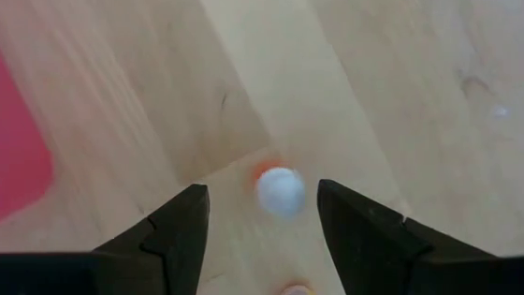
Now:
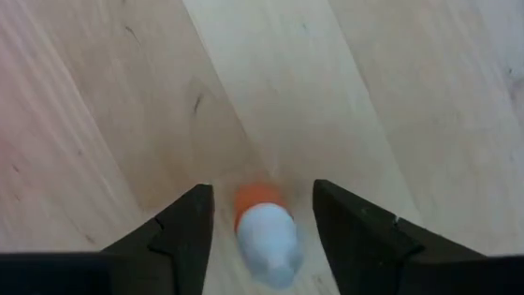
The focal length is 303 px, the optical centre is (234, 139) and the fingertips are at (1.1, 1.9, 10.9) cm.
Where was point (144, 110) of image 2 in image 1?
[184, 105]
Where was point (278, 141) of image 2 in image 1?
[289, 130]
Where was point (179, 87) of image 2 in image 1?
[209, 87]
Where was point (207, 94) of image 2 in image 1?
[231, 92]
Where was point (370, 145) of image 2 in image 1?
[359, 132]
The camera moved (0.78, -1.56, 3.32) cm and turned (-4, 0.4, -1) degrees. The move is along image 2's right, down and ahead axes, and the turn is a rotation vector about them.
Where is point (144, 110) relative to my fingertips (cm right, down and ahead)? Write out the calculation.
Same point in image 1: (184, 105)
Lens distortion: small
With the camera's turn undone = (184, 105) rotated by (4, -0.4, 1) degrees = (182, 82)
Parallax in x = 182 - 144 = 38 px
Pixels from centre = 182 - 234 = -52 px
Depth = (focal length · move right - pixels from centre · move ahead) / parallax = (303 · 0.78 - (-52) · 3.32) / 38 = (236.34 - (-172.64)) / 38 = 408.98 / 38 = 10.8 cm
Right of the camera = (x - centre x) · depth / focal length = (144 - 234) · 10.8 / 303 = -3.2 cm
Down from the camera = (y - centre y) · depth / focal length = (110 - 139) · 10.8 / 303 = -1.0 cm
From the fingertips = (right, down, depth) - fingertips = (-3.2, -1.0, 10.8) - (1.1, 1.9, 10.9) = (-4.3, -2.9, -0.1) cm
Would closing now pinch that exact spot? no
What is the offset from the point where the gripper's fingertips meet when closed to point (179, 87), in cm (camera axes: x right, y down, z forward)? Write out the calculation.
Same point in image 1: (209, 87)
Lens distortion: small
With the camera's turn undone = (209, 87) rotated by (4, -0.4, 1) degrees = (208, 64)
Parallax in x = 208 - 179 = 29 px
Pixels from centre = 208 - 234 = -26 px
Depth = (focal length · move right - pixels from centre · move ahead) / parallax = (303 · 0.78 - (-26) · 3.32) / 29 = (236.34 - (-86.32)) / 29 = 322.66 / 29 = 11.1 cm
Right of the camera = (x - centre x) · depth / focal length = (179 - 234) · 11.1 / 303 = -2.0 cm
Down from the camera = (y - centre y) · depth / focal length = (87 - 139) · 11.1 / 303 = -1.9 cm
From the fingertips = (right, down, depth) - fingertips = (-2.0, -1.9, 11.1) - (1.1, 1.9, 10.9) = (-3.1, -3.8, 0.2) cm
Would closing now pinch that exact spot? no
